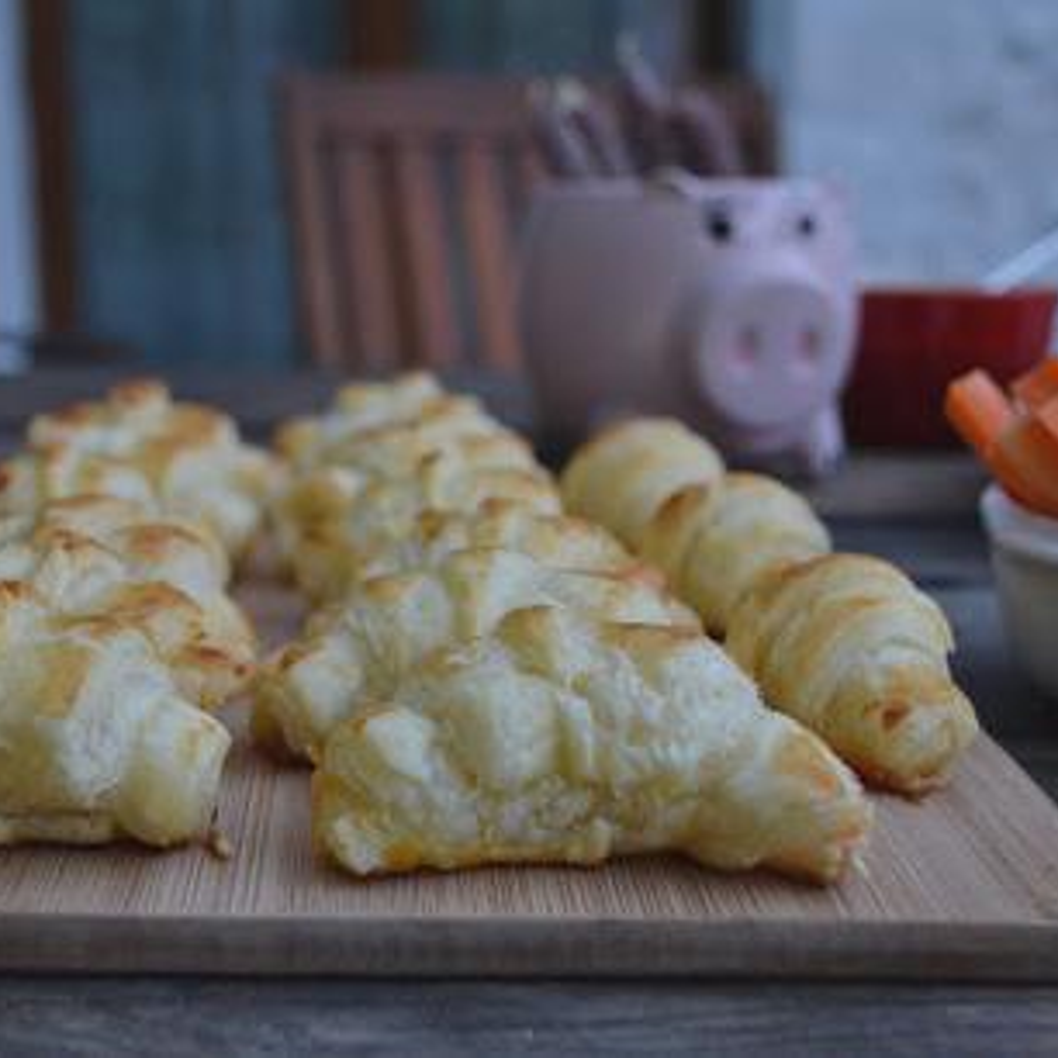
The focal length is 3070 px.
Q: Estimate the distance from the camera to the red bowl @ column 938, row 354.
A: Roughly 121 cm.
